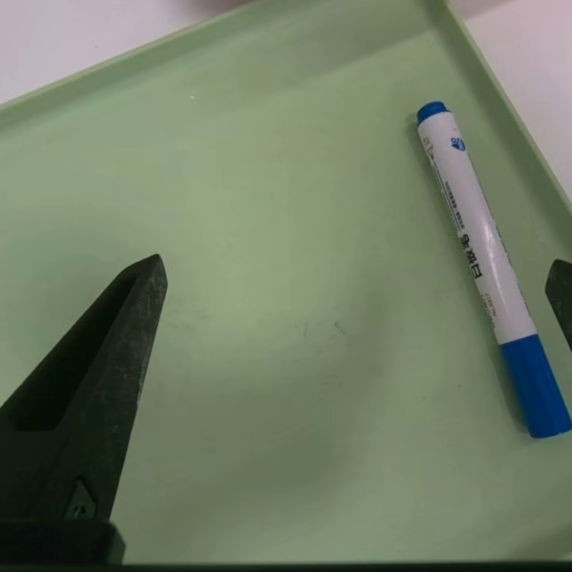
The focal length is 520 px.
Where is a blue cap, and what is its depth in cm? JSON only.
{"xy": [537, 387], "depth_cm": 19.6}
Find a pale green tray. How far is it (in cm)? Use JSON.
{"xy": [47, 196], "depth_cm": 23.2}
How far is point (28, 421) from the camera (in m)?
0.077
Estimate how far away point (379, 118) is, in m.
0.237
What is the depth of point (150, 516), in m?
0.204
